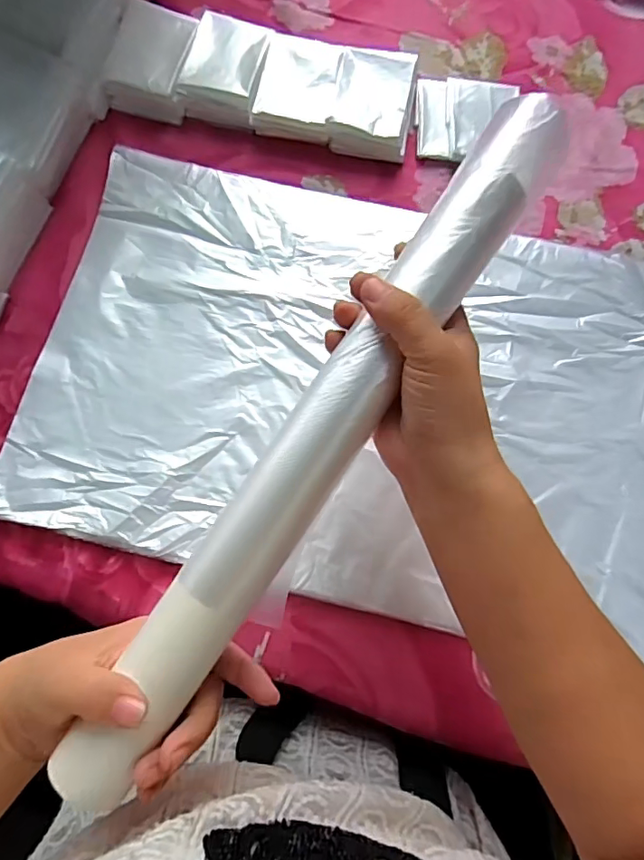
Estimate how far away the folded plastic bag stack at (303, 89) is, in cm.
44.6
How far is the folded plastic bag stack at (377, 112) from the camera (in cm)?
44.4
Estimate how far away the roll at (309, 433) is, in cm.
25.6
